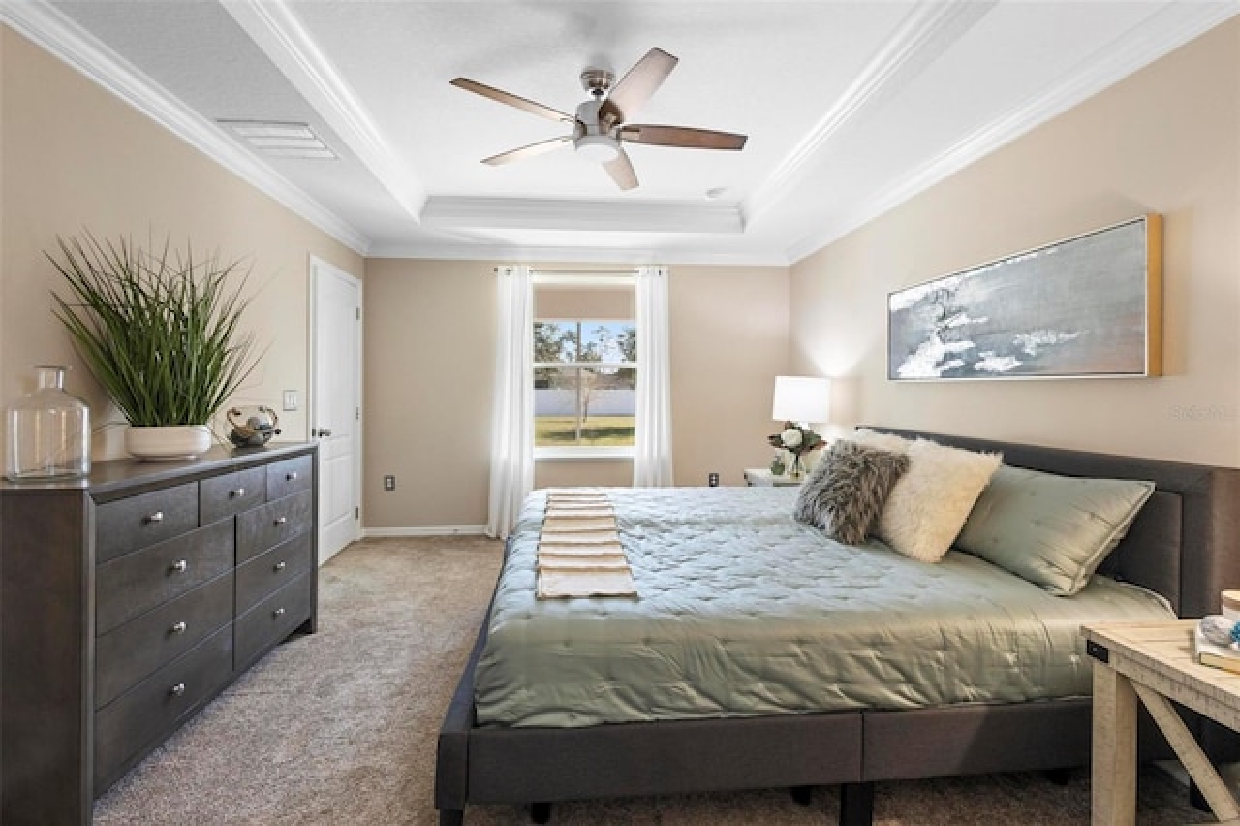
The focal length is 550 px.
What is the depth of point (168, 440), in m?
2.01
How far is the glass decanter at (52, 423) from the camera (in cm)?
168.4
